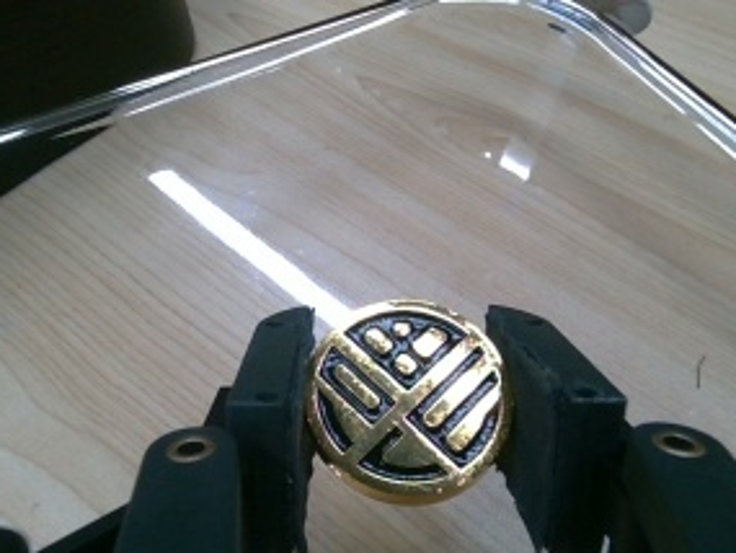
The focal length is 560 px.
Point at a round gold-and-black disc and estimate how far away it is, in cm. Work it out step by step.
Pixel: (406, 406)
Opposite edges: (311, 401), (504, 401)
Size in the image = 504 − 311 = 193 px
True size ≈ 2.8 cm
Distance = focal length × true size / size in the image = 560 × 2.8 / 193 = 8.1 cm
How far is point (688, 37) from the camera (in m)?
0.229
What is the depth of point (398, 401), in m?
0.080
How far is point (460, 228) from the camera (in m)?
0.180
